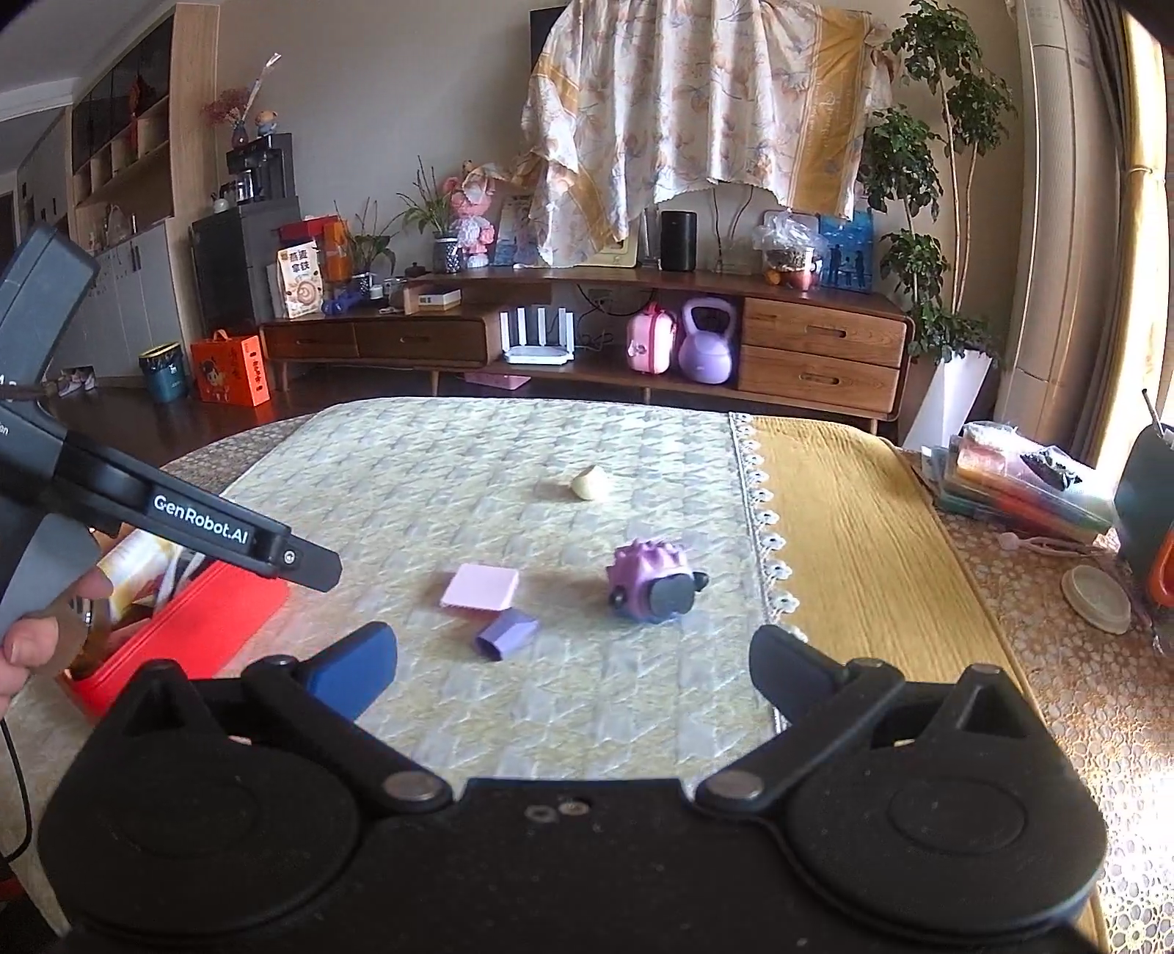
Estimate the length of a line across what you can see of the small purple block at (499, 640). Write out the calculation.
Physical span ≈ 3.6 cm
Endpoints: (484, 655), (528, 615)
Span in pixels = √((528 - 484)² + (655 - 615)²) = 59 px
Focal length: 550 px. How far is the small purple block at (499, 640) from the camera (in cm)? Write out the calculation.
Depth = focal length × physical span / span in pixels = 550 × 3.6 / 59 = 33.6 cm
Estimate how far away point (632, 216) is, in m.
1.65
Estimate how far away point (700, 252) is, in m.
1.77
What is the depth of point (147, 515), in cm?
12.8
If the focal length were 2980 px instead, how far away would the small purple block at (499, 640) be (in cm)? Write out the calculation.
Depth = focal length × physical span / span in pixels = 2980 × 3.6 / 59 = 181.8 cm
